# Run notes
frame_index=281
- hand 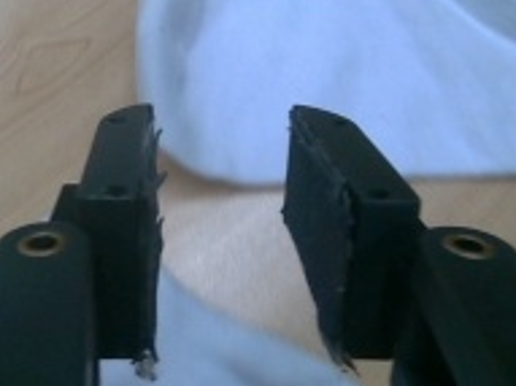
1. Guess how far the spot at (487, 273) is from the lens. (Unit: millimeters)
Roughly 74 mm from the viewpoint.
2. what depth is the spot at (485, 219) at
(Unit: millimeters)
The spot at (485, 219) sits about 175 mm away.
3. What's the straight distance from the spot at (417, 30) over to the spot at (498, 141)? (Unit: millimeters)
Around 48 mm, point to point.
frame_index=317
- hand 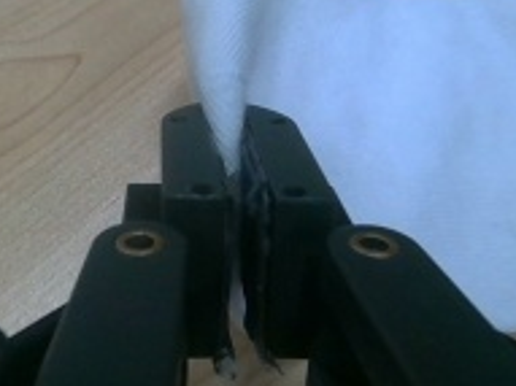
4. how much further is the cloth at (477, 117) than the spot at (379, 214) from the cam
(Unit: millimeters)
Looks like 25 mm.
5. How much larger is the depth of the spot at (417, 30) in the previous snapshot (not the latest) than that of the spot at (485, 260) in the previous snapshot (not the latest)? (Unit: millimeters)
131 mm more distance.
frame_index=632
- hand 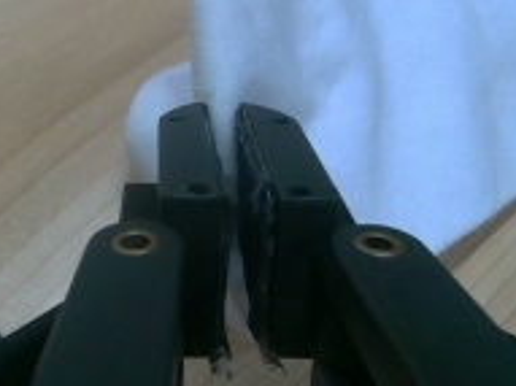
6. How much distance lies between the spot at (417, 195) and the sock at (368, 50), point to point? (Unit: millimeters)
38 mm
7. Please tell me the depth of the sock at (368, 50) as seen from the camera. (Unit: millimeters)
Estimated at 151 mm.
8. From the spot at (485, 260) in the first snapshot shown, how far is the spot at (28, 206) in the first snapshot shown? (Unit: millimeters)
Just about 126 mm.
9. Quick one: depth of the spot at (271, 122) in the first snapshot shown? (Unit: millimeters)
It's 183 mm away.
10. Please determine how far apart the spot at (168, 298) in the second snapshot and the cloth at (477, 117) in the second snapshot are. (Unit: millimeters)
Around 100 mm, point to point.
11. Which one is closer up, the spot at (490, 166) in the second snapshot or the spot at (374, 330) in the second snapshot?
The spot at (374, 330) in the second snapshot sits closer.
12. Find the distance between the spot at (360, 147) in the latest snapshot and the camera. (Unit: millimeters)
Roughly 141 mm.
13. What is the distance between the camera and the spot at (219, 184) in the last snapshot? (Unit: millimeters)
The depth is 85 mm.
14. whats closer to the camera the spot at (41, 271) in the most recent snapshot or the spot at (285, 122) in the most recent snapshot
That's the spot at (285, 122) in the most recent snapshot.
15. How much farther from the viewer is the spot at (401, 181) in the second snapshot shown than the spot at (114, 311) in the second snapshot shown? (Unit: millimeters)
62 mm, approximately.
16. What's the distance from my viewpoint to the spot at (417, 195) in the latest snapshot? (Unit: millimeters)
About 150 mm.
